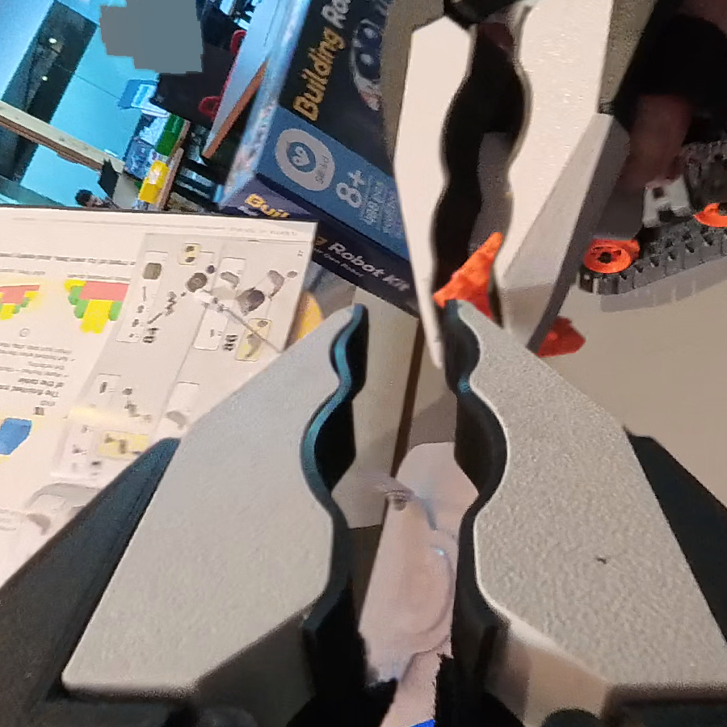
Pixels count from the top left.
Operator: Does the camera see point (299, 434) at a greater distance than point (544, 82)? Write 1 for yes and 0 for no.
Robot: 0
Operator: Need the closer of point (255, 518) and point (156, 419) to the camera.
Robot: point (255, 518)
Operator: Measure the straight-line distance from point (178, 377) to point (156, 419). A rough figure will do. Write numbers in words.
Robot: three centimetres
Operator: Tell me if point (432, 678) is beyond 20 centimetres from the camera. Write 1 for yes and 0 for no.
Robot: 1
Operator: What's the depth of point (178, 377) in this frame? A rough figure will do. Write numbers in words.
Robot: forty-two centimetres
Operator: Estimate how far from the lens point (628, 233) is. A rough figure will do. Write numbers in words.
Robot: nineteen centimetres
